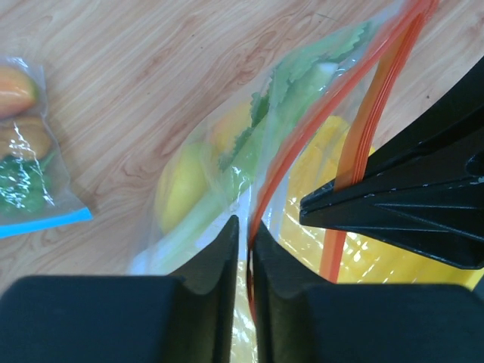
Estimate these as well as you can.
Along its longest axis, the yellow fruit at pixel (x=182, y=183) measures 0.101 meters.
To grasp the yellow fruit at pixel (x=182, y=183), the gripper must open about 0.054 meters.
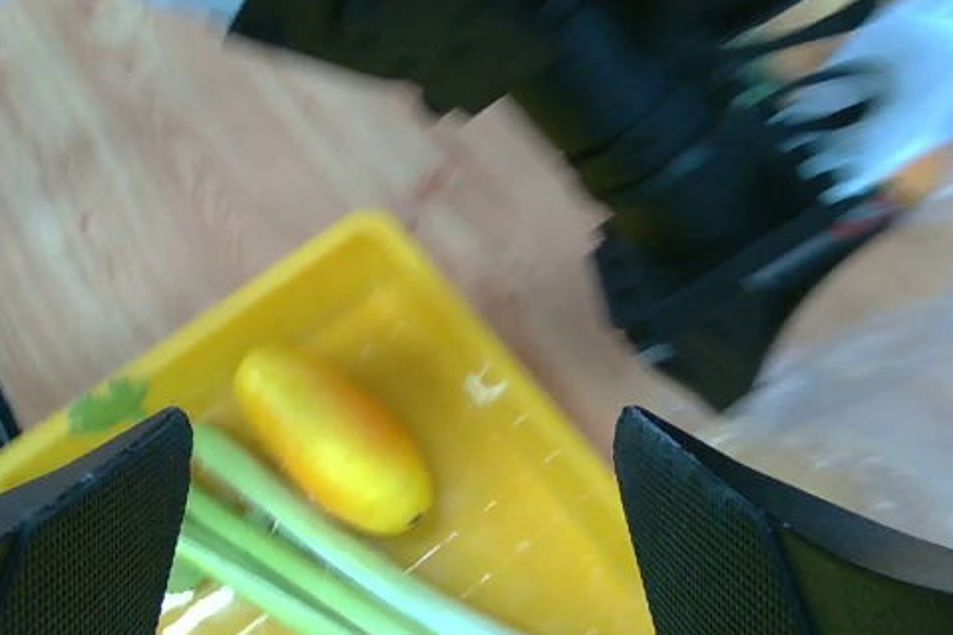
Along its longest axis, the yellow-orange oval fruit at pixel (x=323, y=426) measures 0.124 meters.
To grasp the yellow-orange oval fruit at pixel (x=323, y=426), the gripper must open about 0.057 meters.
